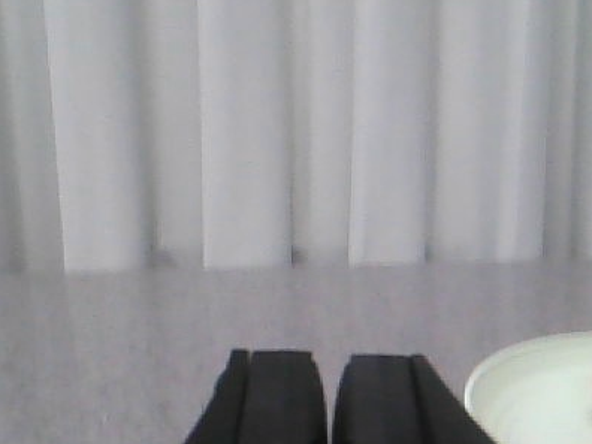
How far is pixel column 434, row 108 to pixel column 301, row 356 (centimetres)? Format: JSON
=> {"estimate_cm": 62.5}
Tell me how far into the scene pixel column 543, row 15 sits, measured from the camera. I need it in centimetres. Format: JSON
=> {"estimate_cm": 67.5}
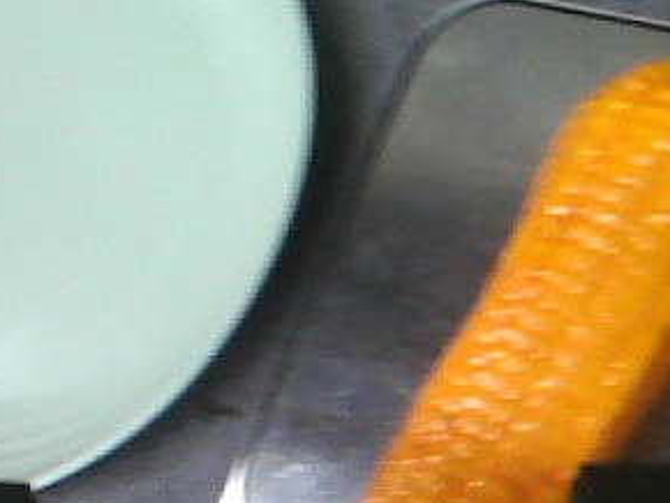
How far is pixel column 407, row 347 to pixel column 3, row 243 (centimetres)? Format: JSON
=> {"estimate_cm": 14.2}
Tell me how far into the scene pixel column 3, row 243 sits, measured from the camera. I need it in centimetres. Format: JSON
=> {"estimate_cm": 33.9}
